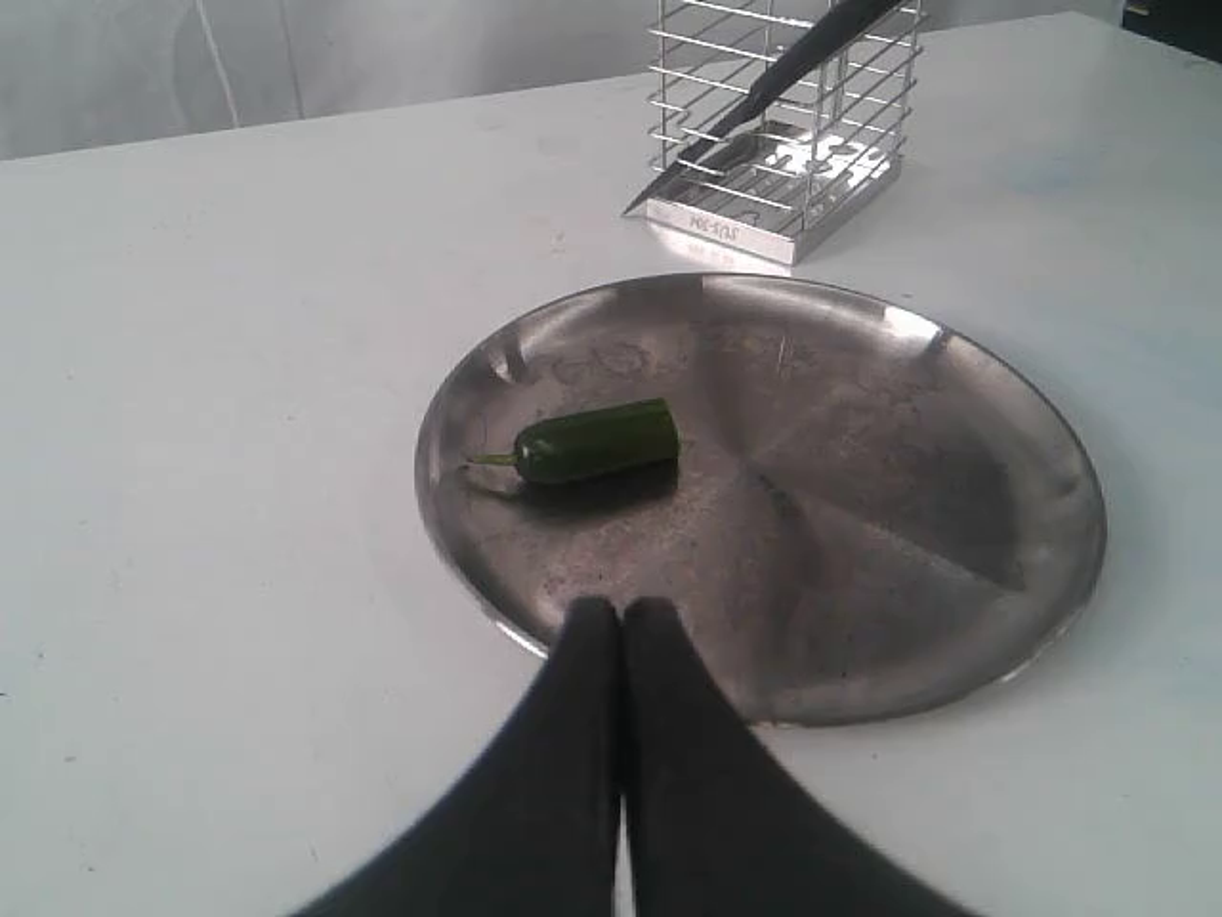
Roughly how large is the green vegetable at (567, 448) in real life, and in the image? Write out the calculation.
Real span ≈ 7.4 cm
Edges: (489, 465), (674, 426)
Span in the image = √((674 − 489)² + (465 − 426)²) = 189 px
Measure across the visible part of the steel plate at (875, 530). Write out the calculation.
Real span ≈ 25.1 cm
Edges: (441, 387), (1086, 598)
Span in the image = √((1086 − 441)² + (598 − 387)²) = 679 px
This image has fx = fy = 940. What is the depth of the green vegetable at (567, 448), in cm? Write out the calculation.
Depth = focal length × real span / span in the image = 940 × 7.4 / 189 = 36.8 cm
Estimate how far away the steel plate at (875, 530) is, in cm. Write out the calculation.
Depth = focal length × real span / span in the image = 940 × 25.1 / 679 = 34.7 cm
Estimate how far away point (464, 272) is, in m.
0.514
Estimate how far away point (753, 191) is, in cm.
60.6
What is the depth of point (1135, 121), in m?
0.723
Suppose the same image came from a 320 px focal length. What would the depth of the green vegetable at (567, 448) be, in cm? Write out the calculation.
Depth = focal length × real span / span in the image = 320 × 7.4 / 189 = 12.5 cm
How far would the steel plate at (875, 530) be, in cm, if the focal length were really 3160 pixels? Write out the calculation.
Depth = focal length × real span / span in the image = 3160 × 25.1 / 679 = 116.8 cm
